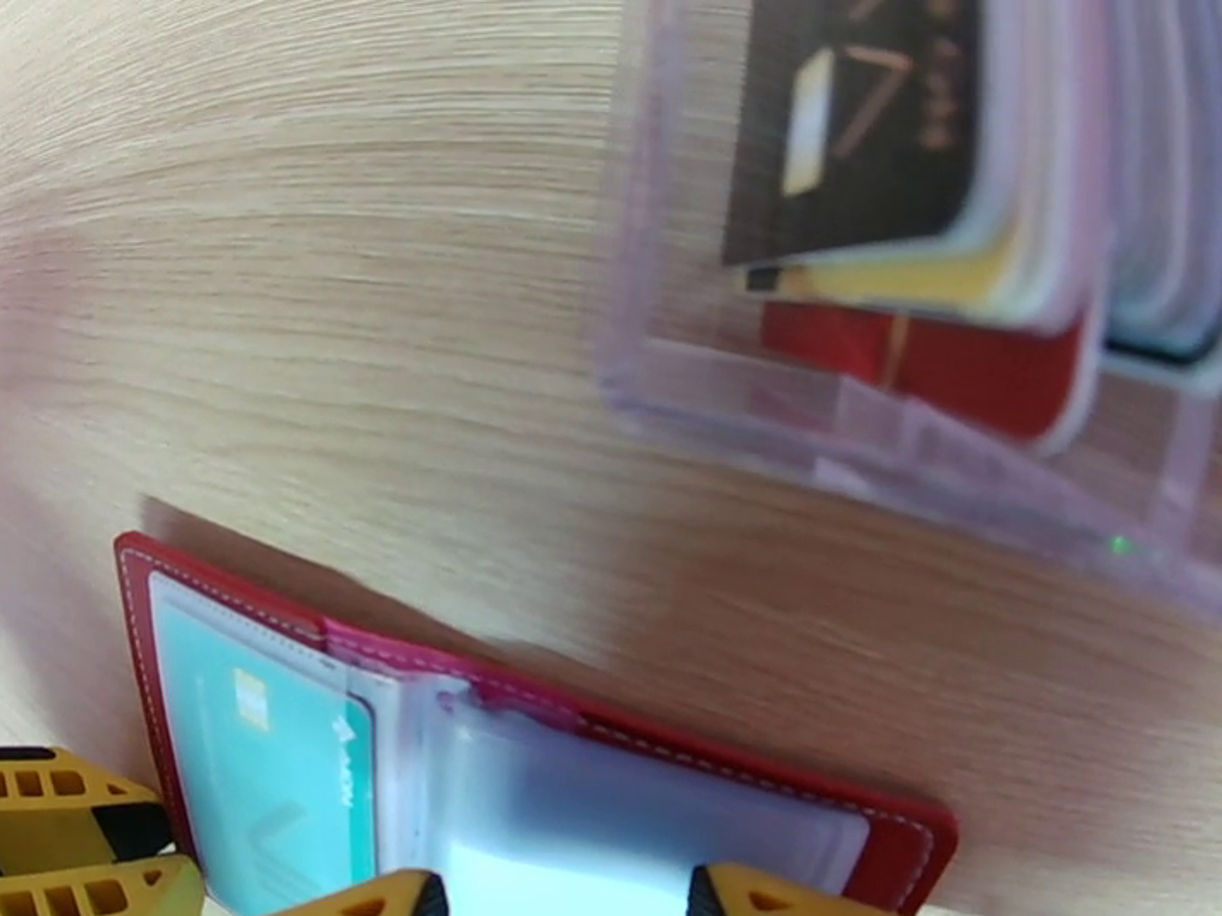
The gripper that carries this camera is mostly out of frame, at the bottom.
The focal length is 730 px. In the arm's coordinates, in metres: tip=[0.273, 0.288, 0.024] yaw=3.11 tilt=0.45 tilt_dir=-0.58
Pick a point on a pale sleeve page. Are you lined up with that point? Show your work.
Pale sleeve page: pixel (571, 860)
Spot straight below the gripper: (602, 854)
Error right in the image ≈ -0.005 m
Error up in the image ≈ -0.002 m
Image right, in the arm's axes = (cos(yaw), sin(yaw)) = (cos(3.11), sin(3.11)) = (-1.000, 0.032)
Image up, in the arm's axes = (-sin(yaw), cos(yaw)) = (-0.032, -1.000)
Move = error right · image right + error up · image up = -0.005 · (-1.000, 0.032) + (-0.002) · (-0.032, -1.000) = (0.005, 0.002) m
Goal = tip + move = (0.273, 0.288) + (0.005, 0.002) = (0.278, 0.290) m
Distance to move = √(0.005² + 0.002²) = 0.005 m
Lined up (within 0.02 m)? 0.005 < 0.02, so yes
